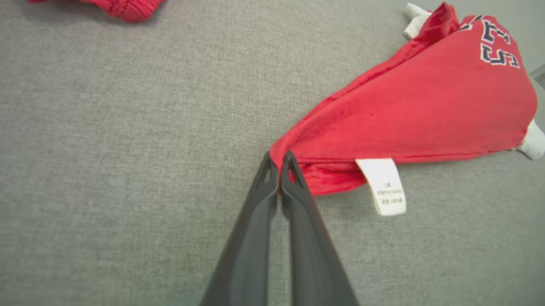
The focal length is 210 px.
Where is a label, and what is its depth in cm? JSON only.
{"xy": [385, 187], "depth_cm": 11.0}
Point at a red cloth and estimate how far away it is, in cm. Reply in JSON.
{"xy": [425, 110], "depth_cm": 15.2}
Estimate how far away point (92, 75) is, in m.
0.118
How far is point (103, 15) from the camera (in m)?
0.138
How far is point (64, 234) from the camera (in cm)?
8.8
